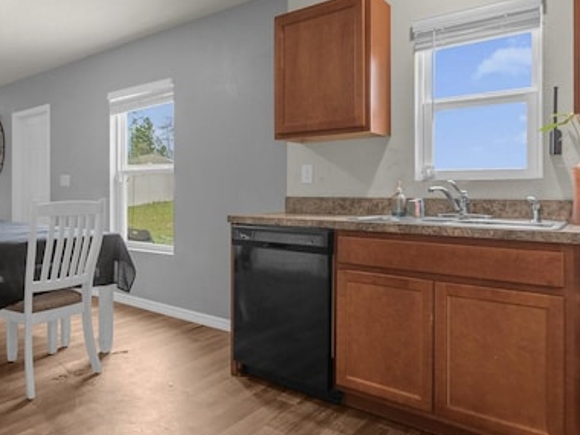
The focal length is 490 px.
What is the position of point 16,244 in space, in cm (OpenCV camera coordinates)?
(-142, 14, 235)

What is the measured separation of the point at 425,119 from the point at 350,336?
1268 mm

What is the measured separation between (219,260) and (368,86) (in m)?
1.69

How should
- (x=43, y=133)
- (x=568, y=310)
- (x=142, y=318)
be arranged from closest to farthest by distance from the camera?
(x=568, y=310) < (x=142, y=318) < (x=43, y=133)

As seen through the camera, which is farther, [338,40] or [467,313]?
[338,40]

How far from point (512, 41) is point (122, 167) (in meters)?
3.21

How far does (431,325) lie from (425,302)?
9cm

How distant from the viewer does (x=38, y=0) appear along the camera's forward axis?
3.16 metres

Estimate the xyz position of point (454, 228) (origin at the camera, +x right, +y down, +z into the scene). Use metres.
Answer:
(0.63, 0.04, 2.05)

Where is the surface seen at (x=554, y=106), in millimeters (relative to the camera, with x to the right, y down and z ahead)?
(1195, -516, 2462)

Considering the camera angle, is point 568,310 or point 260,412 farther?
point 260,412

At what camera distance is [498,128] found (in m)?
2.65

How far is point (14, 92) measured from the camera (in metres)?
5.33

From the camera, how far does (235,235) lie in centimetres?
267

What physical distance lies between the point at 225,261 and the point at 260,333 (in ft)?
3.47

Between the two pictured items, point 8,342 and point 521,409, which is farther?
point 8,342

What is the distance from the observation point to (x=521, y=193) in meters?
2.54

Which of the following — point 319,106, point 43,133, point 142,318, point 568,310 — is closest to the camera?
point 568,310

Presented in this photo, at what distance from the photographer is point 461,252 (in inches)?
80.8

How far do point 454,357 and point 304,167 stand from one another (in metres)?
1.51

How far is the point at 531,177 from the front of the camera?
2.52 metres

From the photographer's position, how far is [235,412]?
2.28 m

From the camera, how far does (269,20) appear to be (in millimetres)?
3318
